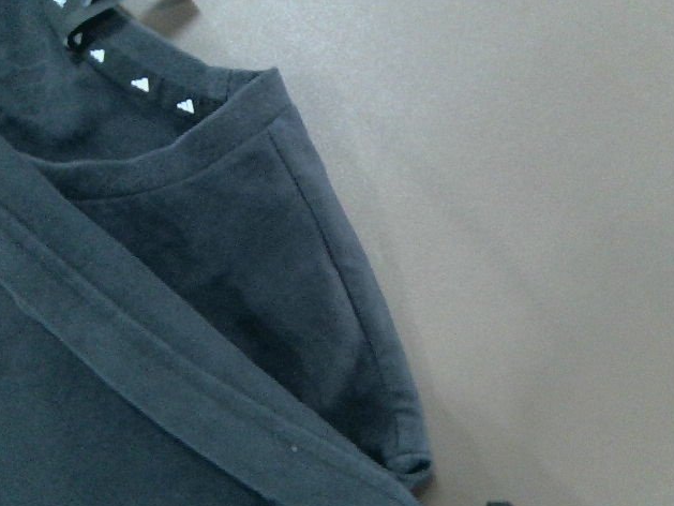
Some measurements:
Camera-to-surface at (x=421, y=55) range? Approx. 19.4 cm
From the camera, how far is the surface at (x=64, y=403)? Approx. 17.3 cm
Distance of the surface at (x=44, y=406) from the lens? Approx. 17.2 cm
What is the depth value of the surface at (x=378, y=113)? Approx. 19.2 cm
